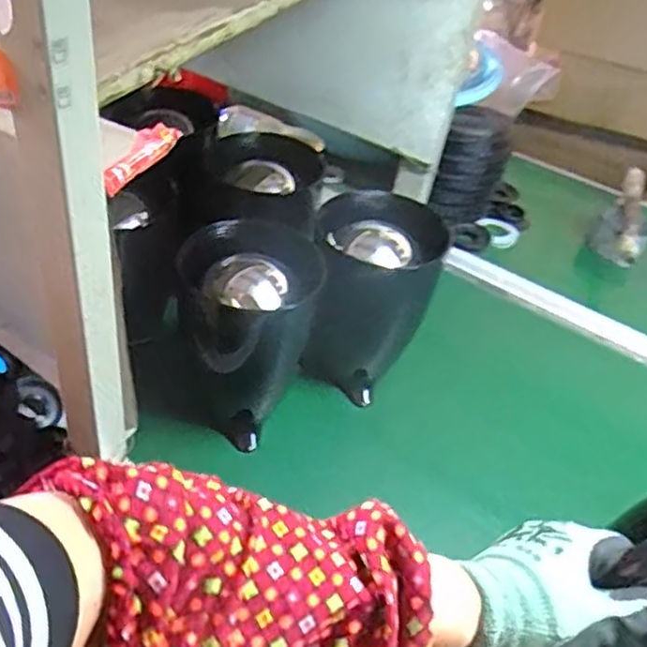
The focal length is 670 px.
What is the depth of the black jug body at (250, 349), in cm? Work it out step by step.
Endpoints: (297, 229), (236, 449)
Real size ≈ 22.5 cm
Size in pixels = √((297 - 236)² + (449 - 229)²) = 228 px
Distance from the camera = focal length × real size / size in pixels = 670 × 22.5 / 228 = 66.1 cm
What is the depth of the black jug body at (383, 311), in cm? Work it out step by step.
Endpoints: (397, 194), (328, 384)
Real size ≈ 21.5 cm
Size in pixels = √((397 - 328)² + (384 - 194)²) = 202 px
Distance from the camera = focal length × real size / size in pixels = 670 × 21.5 / 202 = 71.3 cm
